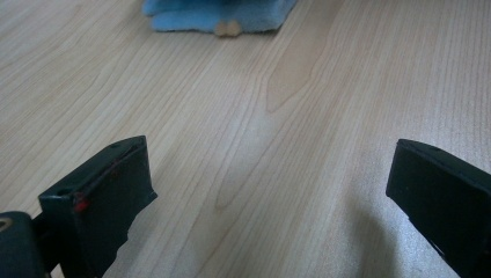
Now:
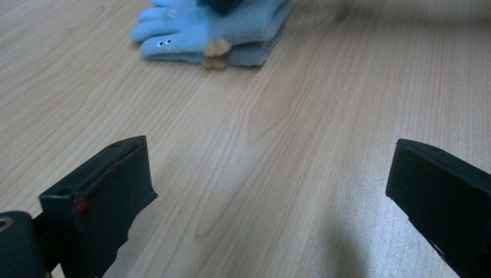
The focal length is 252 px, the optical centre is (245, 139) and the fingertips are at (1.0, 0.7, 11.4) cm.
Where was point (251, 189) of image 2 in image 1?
[272, 160]
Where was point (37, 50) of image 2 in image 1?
[47, 28]
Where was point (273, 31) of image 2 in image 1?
out of view
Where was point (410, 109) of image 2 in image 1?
[446, 70]
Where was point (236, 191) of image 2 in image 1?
[257, 162]
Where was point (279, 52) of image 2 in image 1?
[298, 15]
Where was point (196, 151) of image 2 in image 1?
[212, 122]
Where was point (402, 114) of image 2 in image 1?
[437, 75]
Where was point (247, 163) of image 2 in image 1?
[266, 133]
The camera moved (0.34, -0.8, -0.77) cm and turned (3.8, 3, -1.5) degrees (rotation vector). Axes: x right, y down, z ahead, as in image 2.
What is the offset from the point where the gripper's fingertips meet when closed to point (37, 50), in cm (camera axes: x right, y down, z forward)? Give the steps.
Match in image 1: (47, 28)
Lens distortion: small
With the camera's turn undone = (47, 28) rotated by (-3.8, -3, 1.5) degrees = (34, 38)
Disparity in y = 38 − 50 = -12 px
Pixels from centre = 38 − 139 = -101 px
Depth = (focal length × move down − pixels from centre × move ahead) ÷ disparity = (252 × (-0.8) − (-101) × (-0.77)) ÷ (-12) = (-201.6 − 77.77) ÷ (-12) = -279.37 ÷ (-12) = 23.3 cm
Right of the camera ≈ -19.4 cm
Down from the camera ≈ -8.3 cm
From the fingertips = (right, down, depth) − fingertips = (-19.4, -8.3, 23.3) − (1.0, 0.7, 11.4) = (-20.4, -9.0, 11.9) cm
Would the fingertips close on that exact spot? no
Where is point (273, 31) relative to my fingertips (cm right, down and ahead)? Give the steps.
Match in image 1: out of view, so can't triangulate
Estimated depth ≈ 17.6 cm
Right of the camera = (x − centre x) × depth ÷ focal length = (273 − 245) × 17.6 ÷ 252 = 2.0 cm
Down from the camera = (y − centre y) × depth ÷ focal length = (31 − 139) × 17.6 ÷ 252 = -7.5 cm
From the fingertips = (right, down, depth) − fingertips = (2.0, -7.5, 17.6) − (1.0, 0.7, 11.4) = (1.0, -8.2, 6.2) cm
Would the fingertips close on that exact spot? no
